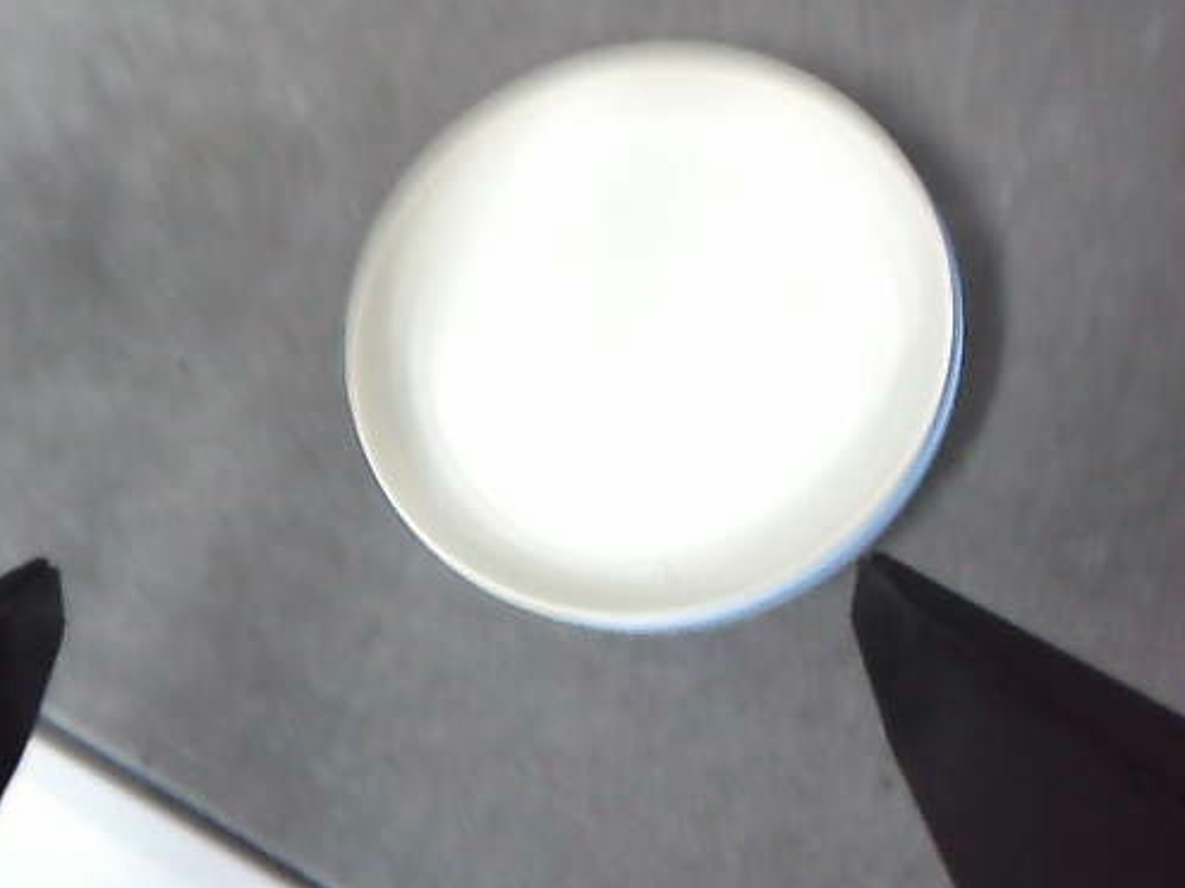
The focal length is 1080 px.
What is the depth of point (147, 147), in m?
0.525
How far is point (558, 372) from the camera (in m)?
0.393
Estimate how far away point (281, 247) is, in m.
0.471
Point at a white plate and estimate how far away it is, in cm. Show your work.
Location: (654, 309)
Endpoints: (348, 336), (958, 336)
Span in pixels = 958 - 348 = 610 px
Real span: about 21.2 cm
Distance from the camera = focal length * real span / span in pixels = 1080 * 21.2 / 610 = 37.5 cm
